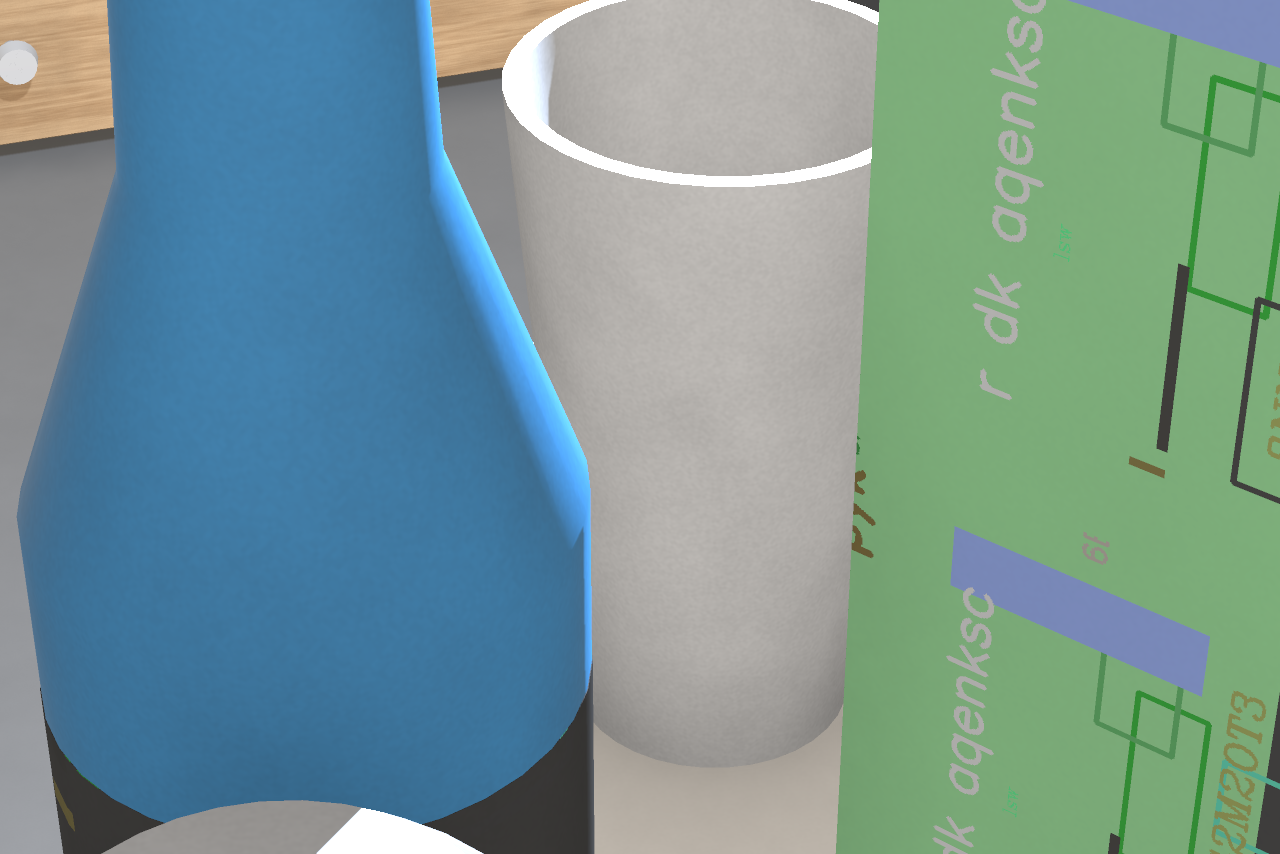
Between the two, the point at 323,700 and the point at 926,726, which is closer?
the point at 323,700

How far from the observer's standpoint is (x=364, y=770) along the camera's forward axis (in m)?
0.300

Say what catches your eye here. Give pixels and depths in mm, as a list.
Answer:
- cup (704, 347): 436 mm

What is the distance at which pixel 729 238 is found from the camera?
0.423 meters

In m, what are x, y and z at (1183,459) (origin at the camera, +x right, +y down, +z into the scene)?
(0.051, 0.003, 0.282)

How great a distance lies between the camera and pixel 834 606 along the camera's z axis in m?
0.479

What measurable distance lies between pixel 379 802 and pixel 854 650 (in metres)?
0.055

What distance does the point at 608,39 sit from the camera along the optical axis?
46.8cm

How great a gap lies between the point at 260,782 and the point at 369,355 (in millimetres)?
46

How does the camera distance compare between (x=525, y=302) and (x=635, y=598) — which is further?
(x=525, y=302)

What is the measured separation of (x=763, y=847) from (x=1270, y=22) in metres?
0.243

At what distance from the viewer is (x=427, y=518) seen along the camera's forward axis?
0.292 m

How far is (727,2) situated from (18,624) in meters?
1.119

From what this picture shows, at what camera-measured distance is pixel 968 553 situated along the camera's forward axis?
306mm

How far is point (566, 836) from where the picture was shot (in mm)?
327

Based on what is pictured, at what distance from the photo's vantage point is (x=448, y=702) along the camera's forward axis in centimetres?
30.0

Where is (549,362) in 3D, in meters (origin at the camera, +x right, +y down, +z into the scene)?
(-0.014, -0.010, 0.457)

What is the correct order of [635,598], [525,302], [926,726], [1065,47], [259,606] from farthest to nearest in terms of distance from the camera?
[525,302], [635,598], [926,726], [259,606], [1065,47]
